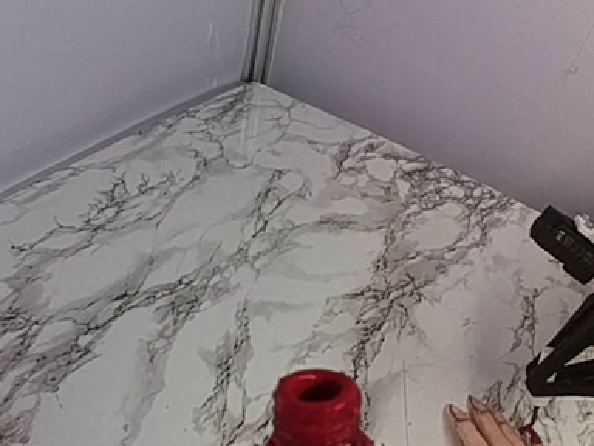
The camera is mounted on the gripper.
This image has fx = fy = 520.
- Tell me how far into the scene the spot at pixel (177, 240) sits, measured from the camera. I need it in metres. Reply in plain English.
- Measured from the camera, the spot at pixel (177, 240) is 0.484 m away.
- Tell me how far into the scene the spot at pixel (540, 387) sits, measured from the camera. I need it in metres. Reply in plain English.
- Measured from the camera, the spot at pixel (540, 387) is 0.340 m away.
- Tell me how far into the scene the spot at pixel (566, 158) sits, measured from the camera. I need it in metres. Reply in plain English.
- Measured from the camera, the spot at pixel (566, 158) is 0.631 m away.
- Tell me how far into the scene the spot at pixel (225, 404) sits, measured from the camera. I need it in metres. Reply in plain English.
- Measured from the camera, the spot at pixel (225, 404) is 0.358 m away.
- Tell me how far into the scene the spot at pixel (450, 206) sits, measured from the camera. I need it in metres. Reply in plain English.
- Measured from the camera, the spot at pixel (450, 206) is 0.599 m away.
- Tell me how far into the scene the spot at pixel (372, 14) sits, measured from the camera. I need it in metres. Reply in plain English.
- Measured from the camera, the spot at pixel (372, 14) is 0.688 m away.
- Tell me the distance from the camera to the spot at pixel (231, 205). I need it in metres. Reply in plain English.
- The range from the camera to the spot at pixel (231, 205) is 0.538 m.
